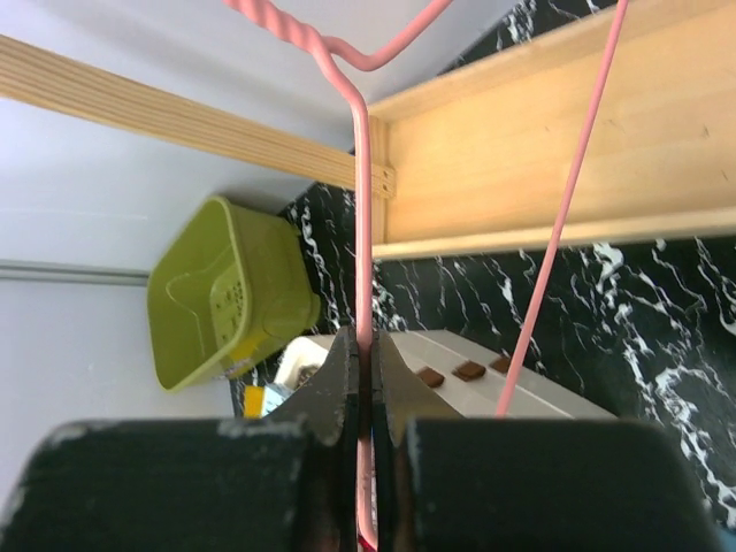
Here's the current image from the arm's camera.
The surface at (x=239, y=148) and the surface at (x=505, y=223) are three hundred thirty-nine millimetres apart.
From where the picture was taken, the surface at (x=211, y=191) is about eight hundred eight millimetres away.
Of the surface at (x=639, y=386) and the surface at (x=75, y=391), the one in front from the camera's view is the surface at (x=639, y=386).
The scene depth at the surface at (x=445, y=395) is four hundred seven millimetres.
The surface at (x=505, y=223) appears at a camera distance of five hundred eighty millimetres.
